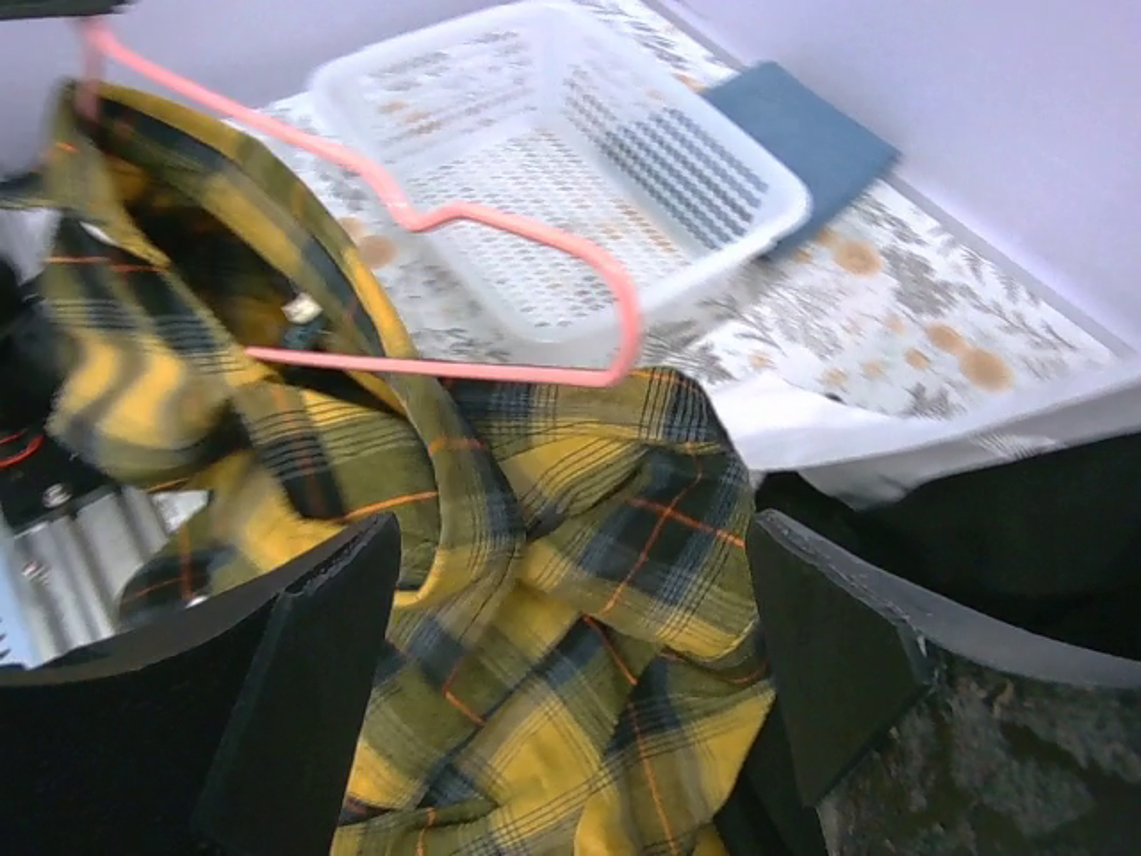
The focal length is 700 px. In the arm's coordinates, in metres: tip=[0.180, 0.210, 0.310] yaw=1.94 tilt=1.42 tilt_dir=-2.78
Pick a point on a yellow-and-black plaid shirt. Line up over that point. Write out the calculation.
Yellow-and-black plaid shirt: pixel (573, 696)
Where the gripper would land: (555, 713)
Error right in the picture ~ 0.010 m
Error up in the picture ~ 0.008 m
Picture right, in the arm's axes = (cos(yaw), sin(yaw)) = (cos(1.94), sin(1.94)) = (-0.361, 0.933)
Picture up, in the arm's axes = (-sin(yaw), cos(yaw)) = (-0.933, -0.361)
Move = error right * picture right + error up * picture up = 0.010 * (-0.361, 0.933) + 0.008 * (-0.933, -0.361) = (-0.011, 0.006) m
New position = tip + move = (0.180, 0.210) + (-0.011, 0.006) = (0.169, 0.216) m
Distance to move = sqrt((-0.011)**2 + 0.006**2) = 0.013 m
Lined up to begin with (within 0.02 m)? 0.013 < 0.02, so yes
